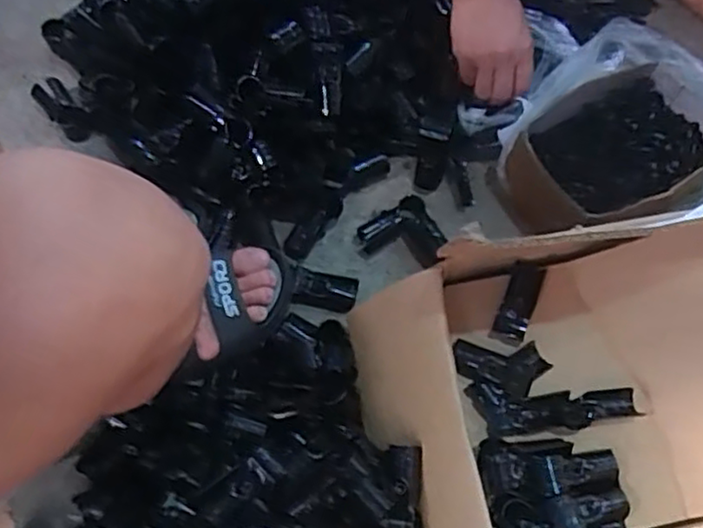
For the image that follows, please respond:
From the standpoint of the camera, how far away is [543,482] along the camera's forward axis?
1.950 feet

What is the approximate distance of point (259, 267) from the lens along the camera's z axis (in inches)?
28.49

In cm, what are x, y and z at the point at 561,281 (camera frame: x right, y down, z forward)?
(21.6, 1.9, 69.7)

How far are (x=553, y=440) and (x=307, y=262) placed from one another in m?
0.335

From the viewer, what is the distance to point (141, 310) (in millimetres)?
334

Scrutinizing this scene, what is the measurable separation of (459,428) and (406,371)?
7.4cm

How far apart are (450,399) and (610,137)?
391 mm

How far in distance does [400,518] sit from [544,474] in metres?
0.133

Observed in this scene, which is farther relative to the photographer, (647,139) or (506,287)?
(647,139)

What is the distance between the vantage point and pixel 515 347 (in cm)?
66.2

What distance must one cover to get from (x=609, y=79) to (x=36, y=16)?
0.712 m

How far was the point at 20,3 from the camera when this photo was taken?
908 mm

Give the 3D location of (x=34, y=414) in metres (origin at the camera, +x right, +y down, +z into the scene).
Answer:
(-0.151, 0.072, 0.333)

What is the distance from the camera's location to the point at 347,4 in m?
0.761

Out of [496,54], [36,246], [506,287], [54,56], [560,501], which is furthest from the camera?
[54,56]

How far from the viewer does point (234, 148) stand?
0.751 m

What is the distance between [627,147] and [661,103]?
0.068m

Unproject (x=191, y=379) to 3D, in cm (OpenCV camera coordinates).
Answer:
(-16.9, 12.2, 73.2)

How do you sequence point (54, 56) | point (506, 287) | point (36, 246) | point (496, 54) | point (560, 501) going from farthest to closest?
point (54, 56) → point (496, 54) → point (506, 287) → point (560, 501) → point (36, 246)

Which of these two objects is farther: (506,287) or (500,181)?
(500,181)

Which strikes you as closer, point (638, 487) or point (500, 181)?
point (638, 487)

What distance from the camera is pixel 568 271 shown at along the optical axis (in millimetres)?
695

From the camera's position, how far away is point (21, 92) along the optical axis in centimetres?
86.9
